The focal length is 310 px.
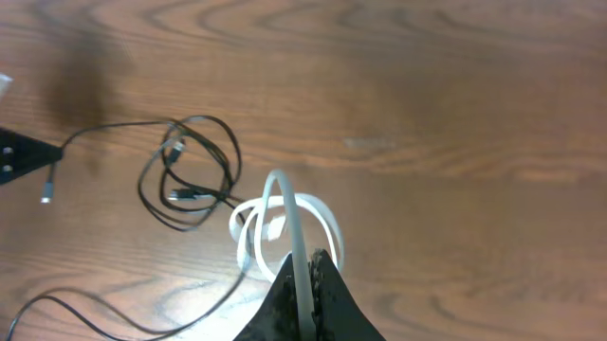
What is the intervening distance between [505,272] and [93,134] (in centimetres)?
67.6

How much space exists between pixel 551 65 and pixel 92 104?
75.9 cm

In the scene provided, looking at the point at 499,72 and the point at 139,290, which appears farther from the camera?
the point at 499,72

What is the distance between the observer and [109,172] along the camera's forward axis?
19.08 inches

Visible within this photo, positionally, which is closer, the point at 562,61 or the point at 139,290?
the point at 139,290

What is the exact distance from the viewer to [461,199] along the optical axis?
1.545 feet

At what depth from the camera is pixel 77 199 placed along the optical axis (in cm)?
47.9

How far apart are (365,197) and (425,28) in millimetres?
304

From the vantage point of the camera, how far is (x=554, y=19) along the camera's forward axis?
0.515 m

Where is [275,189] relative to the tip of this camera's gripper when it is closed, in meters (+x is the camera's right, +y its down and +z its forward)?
(-0.039, -0.002, 0.387)

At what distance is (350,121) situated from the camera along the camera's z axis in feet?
1.616

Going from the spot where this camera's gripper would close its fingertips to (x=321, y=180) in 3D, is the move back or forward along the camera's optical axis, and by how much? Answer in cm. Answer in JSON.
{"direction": "forward", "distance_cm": 38.4}

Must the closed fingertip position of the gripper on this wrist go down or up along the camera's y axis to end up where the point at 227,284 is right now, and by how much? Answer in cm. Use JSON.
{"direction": "down", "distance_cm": 13.7}

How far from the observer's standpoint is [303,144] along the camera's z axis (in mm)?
488

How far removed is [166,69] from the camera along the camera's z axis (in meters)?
0.510

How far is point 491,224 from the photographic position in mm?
464

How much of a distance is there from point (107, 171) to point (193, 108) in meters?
0.168

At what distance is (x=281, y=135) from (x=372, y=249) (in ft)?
0.735

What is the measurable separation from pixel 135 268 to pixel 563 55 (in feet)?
2.514

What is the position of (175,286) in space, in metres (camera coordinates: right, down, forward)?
(-0.186, 0.176, 0.458)

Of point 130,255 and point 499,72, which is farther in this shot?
point 499,72

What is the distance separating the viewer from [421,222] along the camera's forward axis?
18.37 inches

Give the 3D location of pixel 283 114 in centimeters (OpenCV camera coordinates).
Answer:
(-2.8, -8.9, 49.6)

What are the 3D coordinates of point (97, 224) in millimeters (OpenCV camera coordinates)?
(-315, 85, 473)

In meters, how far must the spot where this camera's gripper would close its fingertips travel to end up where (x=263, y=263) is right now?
0.385
